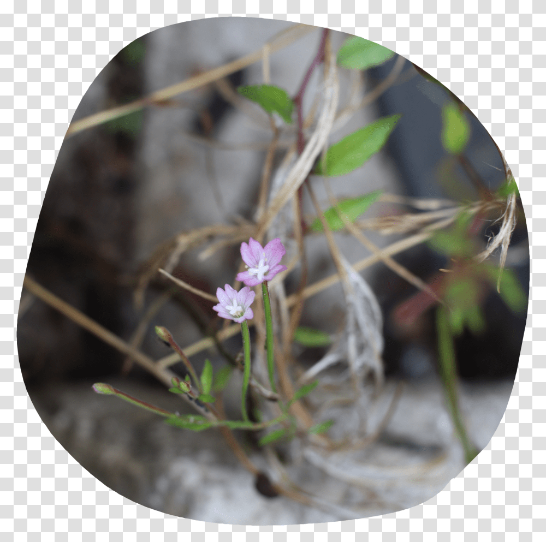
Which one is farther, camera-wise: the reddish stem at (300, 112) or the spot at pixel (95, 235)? spot at pixel (95, 235)
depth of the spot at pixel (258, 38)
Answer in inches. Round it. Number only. 5
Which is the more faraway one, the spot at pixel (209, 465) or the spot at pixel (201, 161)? spot at pixel (201, 161)
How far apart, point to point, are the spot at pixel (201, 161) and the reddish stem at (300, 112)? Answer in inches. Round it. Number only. 2
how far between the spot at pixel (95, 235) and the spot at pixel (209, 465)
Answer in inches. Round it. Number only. 3
